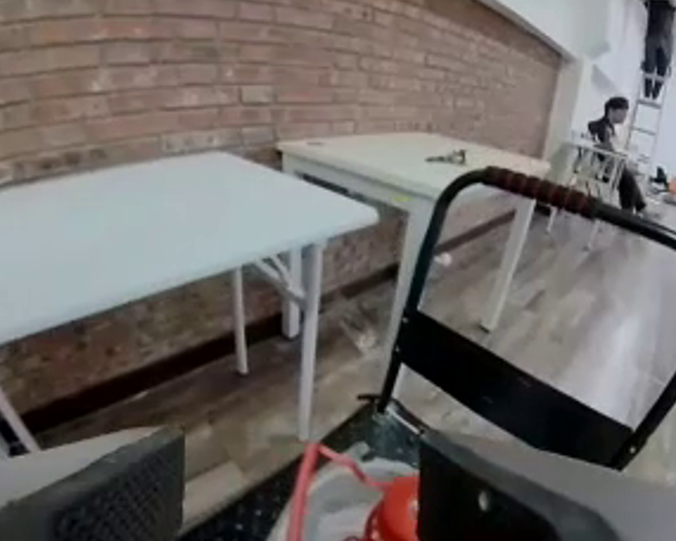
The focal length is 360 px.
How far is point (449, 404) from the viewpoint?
3.846 ft

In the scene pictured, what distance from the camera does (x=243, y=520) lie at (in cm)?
66.1

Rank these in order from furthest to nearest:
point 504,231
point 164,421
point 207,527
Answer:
point 504,231
point 164,421
point 207,527

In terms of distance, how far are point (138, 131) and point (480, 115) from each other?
177.6 centimetres

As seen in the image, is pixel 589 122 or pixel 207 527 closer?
pixel 207 527

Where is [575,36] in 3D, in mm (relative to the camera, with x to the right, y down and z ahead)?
(1777, -1672, 2109)

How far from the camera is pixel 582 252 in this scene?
2445mm

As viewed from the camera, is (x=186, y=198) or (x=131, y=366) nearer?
(x=186, y=198)

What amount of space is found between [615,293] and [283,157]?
7.118 ft

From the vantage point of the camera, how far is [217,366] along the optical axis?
1.21 m

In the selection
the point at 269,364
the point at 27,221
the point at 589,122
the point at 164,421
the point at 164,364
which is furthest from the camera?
the point at 589,122

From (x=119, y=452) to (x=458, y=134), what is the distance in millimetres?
1999

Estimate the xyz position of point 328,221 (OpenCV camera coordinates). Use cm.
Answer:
(-1.4, -7.5, 54.6)

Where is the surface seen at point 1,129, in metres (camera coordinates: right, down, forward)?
(-0.721, -0.307, 0.543)

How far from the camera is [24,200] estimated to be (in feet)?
1.80

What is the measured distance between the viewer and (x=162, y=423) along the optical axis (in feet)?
3.20

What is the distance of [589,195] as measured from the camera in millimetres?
491

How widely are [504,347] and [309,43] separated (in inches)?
55.22

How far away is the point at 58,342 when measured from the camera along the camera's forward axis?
82.0cm

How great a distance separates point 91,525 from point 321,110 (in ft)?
4.05

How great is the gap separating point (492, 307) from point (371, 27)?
1212 mm

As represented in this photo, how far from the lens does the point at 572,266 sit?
222.9 centimetres
